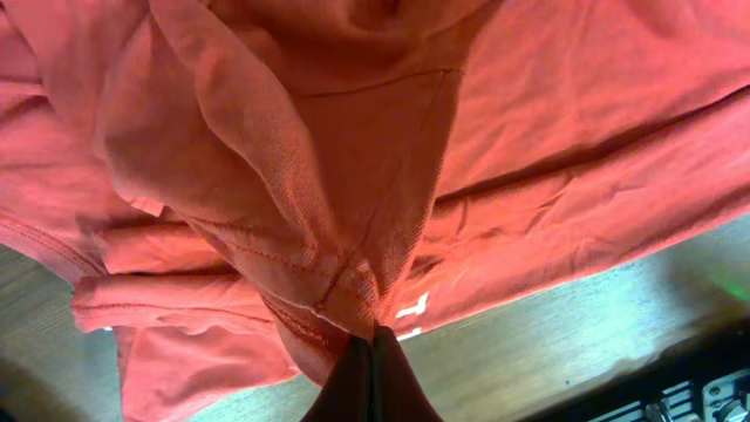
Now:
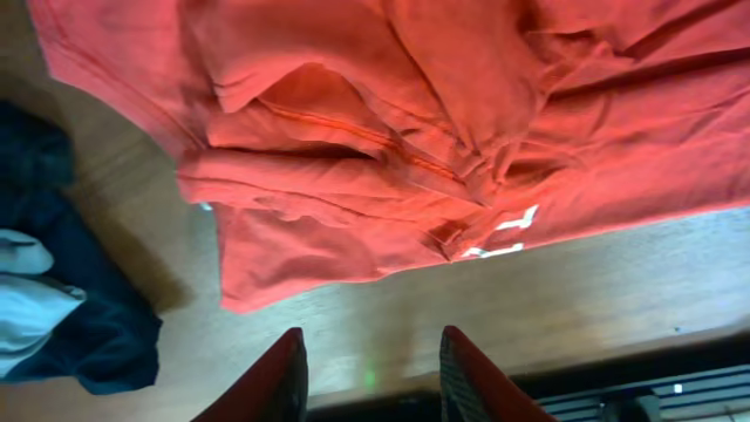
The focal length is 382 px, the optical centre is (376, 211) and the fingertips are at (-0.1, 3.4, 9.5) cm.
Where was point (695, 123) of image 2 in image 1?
[532, 218]
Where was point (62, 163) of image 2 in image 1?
out of view
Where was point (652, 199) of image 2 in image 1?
[518, 278]
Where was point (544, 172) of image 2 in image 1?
[426, 267]
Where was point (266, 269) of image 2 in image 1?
[174, 384]
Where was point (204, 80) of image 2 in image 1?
[103, 209]
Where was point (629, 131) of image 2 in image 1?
[487, 228]
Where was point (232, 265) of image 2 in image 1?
[135, 387]
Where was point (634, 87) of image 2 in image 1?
[482, 194]
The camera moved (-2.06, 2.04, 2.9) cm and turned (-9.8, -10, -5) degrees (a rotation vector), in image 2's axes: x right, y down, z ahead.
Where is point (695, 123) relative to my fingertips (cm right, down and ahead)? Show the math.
In image 1: (532, 218)
Lens distortion: small
Without the rotation = (532, 218) rotated by (9.8, 10, 5) degrees = (620, 168)
Shift in x = 620 - 695 = -75 px
Pixels from centre = 620 - 376 = 244 px
Depth = (focal length * move right - pixels from centre * move ahead) / shift = (382 * (-2.06) - 244 * 2.9) / (-75) = (-786.92 - 707.6) / (-75) = -1494.52 / (-75) = 19.9 cm
Right of the camera ≈ 16.9 cm
Down from the camera ≈ -4.7 cm
Offset = (right, down, depth) - fingertips = (16.9, -4.7, 19.9) - (-0.1, 3.4, 9.5) = (17.0, -8.1, 10.4) cm
Is that point where the fingertips would close? no
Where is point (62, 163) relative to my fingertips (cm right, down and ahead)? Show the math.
In image 1: out of view, so can't triangulate
Depth by eye ≈ 23.7 cm
Right of the camera ≈ -19.8 cm
Down from the camera ≈ -3.0 cm
Offset = (right, down, depth) - fingertips = (-19.8, -3.0, 23.7) - (-0.1, 3.4, 9.5) = (-19.7, -6.4, 14.2) cm
Is that point where the fingertips would close? no
